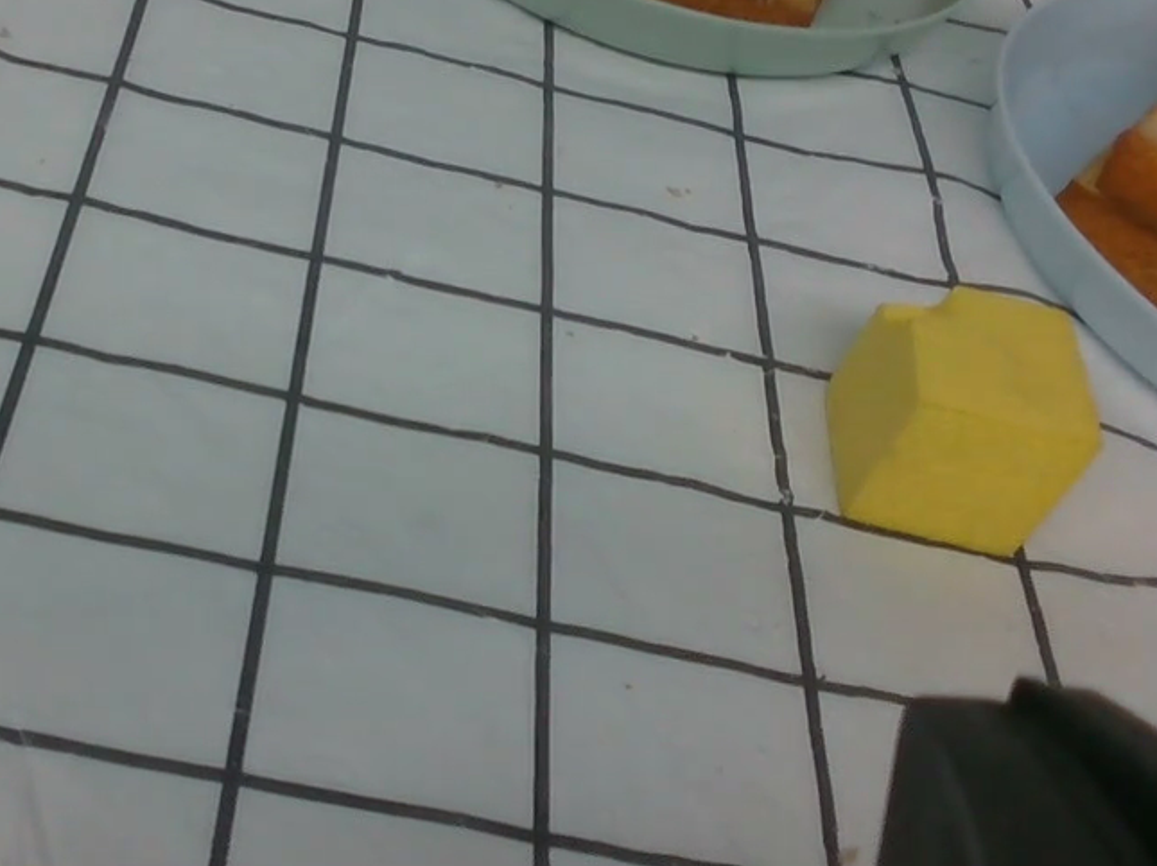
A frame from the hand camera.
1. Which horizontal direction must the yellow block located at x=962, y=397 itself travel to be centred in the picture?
left
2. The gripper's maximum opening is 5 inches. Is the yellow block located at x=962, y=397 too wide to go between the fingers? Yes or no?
no
